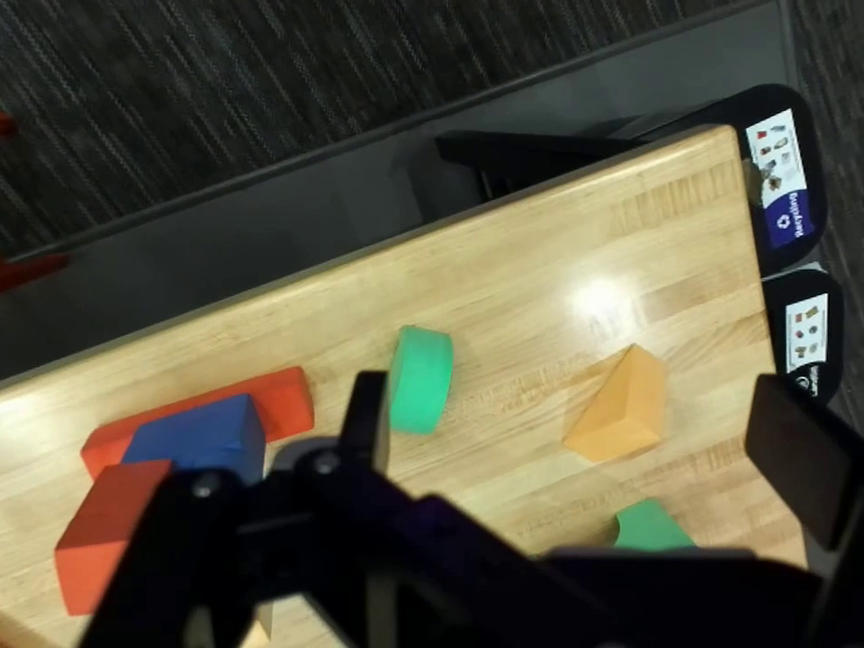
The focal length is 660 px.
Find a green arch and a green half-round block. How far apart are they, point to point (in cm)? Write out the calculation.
Green arch: pixel (650, 526), depth ≈ 55.0 cm
Green half-round block: pixel (423, 382), depth ≈ 47.0 cm
Offset in the image plane ≈ 22.5 cm
Depth offset = 55.0 − 47.0 = 8.0 cm
Total distance = √(offset in the image plane² + depth offset²) = √(22.5² + 8.0²) = 23.9 cm
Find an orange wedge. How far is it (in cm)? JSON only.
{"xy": [627, 410], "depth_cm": 49.5}
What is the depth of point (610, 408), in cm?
51.6
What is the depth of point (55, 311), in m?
1.396
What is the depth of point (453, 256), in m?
0.486
